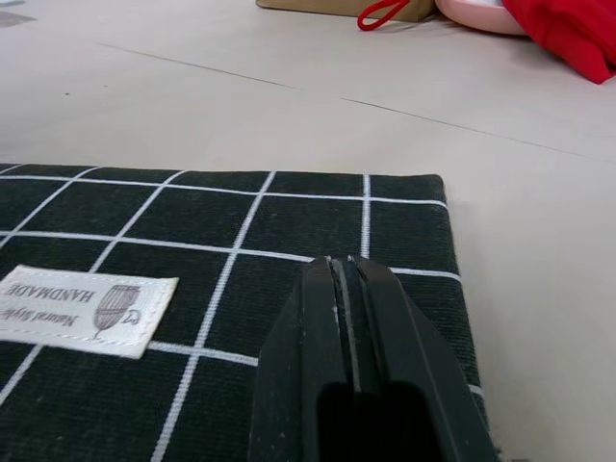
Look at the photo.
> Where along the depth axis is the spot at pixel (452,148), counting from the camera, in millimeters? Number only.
210
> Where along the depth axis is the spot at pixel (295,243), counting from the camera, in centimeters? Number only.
12.7
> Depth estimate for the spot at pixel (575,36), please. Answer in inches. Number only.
10.2
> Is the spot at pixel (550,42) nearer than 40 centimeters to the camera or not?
yes
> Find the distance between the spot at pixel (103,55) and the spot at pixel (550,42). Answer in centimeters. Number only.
38.4
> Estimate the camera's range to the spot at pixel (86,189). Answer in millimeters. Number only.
155
